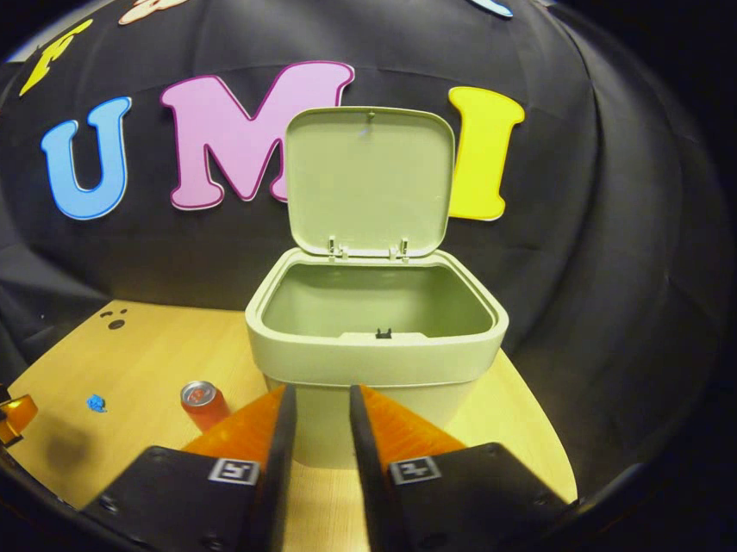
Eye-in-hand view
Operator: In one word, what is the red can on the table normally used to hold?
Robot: Drink
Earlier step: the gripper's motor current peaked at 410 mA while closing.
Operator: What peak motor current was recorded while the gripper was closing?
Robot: The recorded peak motor current was 410 mA.
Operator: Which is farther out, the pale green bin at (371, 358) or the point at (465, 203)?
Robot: The point at (465, 203).
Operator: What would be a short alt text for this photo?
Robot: Gripper facing an open pale green bin
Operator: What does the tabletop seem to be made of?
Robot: The tabletop seems to be made of light-coloured wood.
